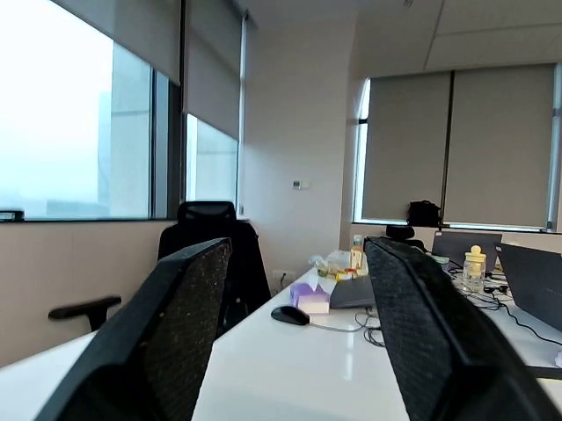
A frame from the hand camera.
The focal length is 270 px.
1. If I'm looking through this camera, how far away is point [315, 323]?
about 65.9 cm
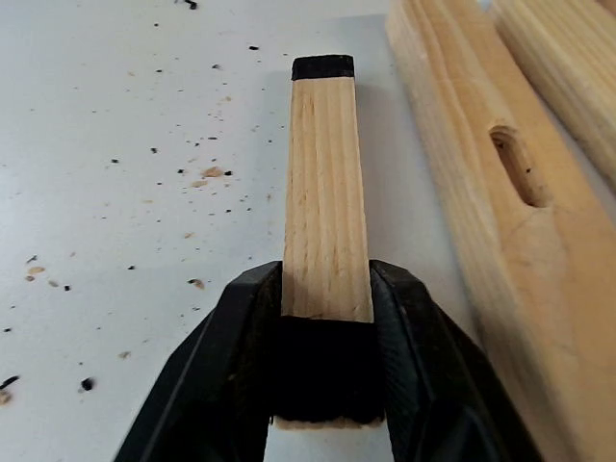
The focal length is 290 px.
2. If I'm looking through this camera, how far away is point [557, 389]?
about 6.6 cm
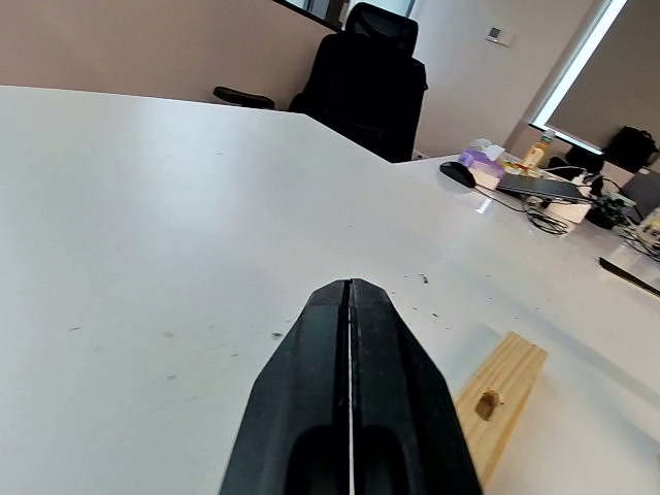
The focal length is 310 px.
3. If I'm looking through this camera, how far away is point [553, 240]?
about 65.0 cm
